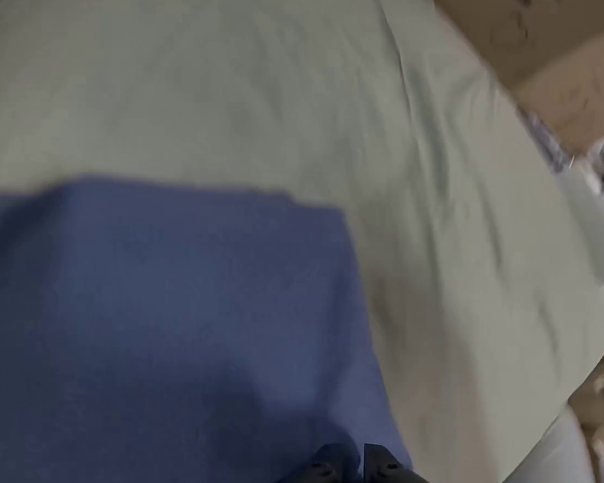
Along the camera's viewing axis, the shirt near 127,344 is 10.3 centimeters out.
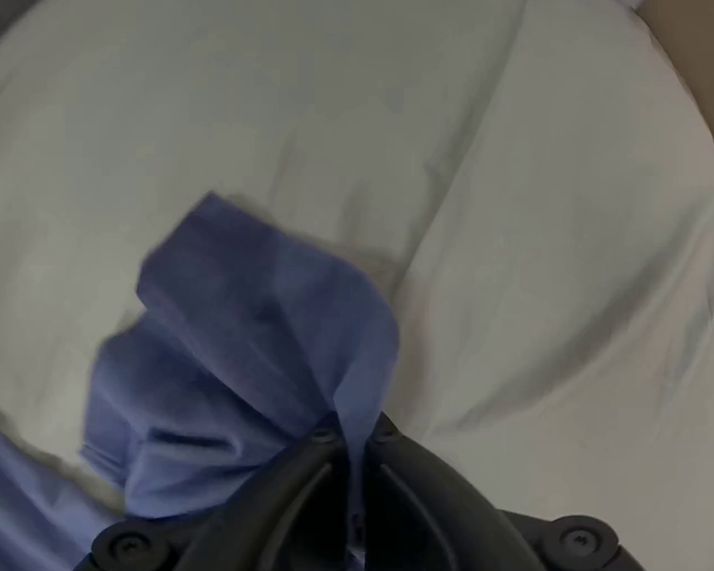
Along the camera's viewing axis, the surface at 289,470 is 7.2 centimeters out.
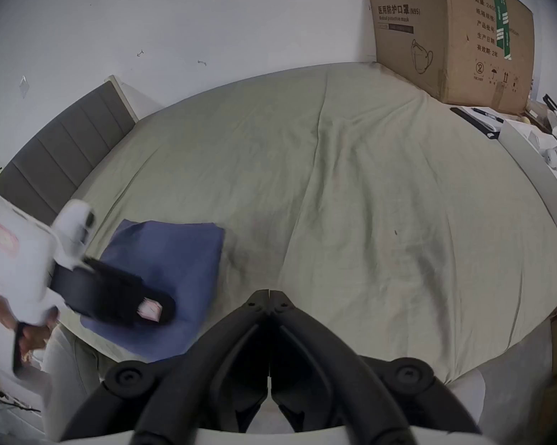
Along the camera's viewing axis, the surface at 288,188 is 30.7 centimeters out.
